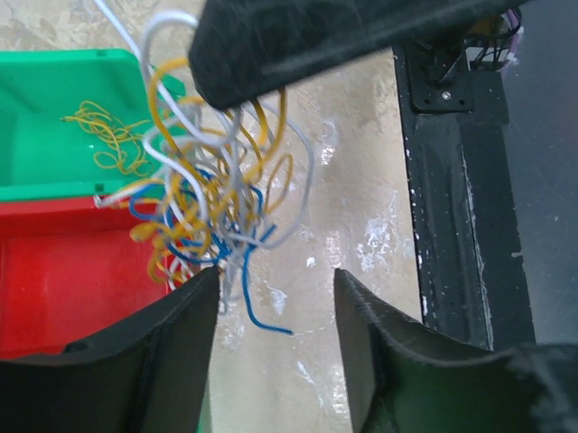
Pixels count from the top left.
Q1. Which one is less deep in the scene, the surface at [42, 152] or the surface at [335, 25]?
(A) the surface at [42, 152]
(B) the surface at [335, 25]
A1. (B)

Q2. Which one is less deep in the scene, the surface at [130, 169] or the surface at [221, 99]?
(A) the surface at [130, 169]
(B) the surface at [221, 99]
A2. (B)

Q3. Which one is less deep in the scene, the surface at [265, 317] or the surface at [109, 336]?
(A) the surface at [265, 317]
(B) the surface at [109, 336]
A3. (B)

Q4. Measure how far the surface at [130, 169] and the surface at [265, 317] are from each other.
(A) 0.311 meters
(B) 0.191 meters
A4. (B)

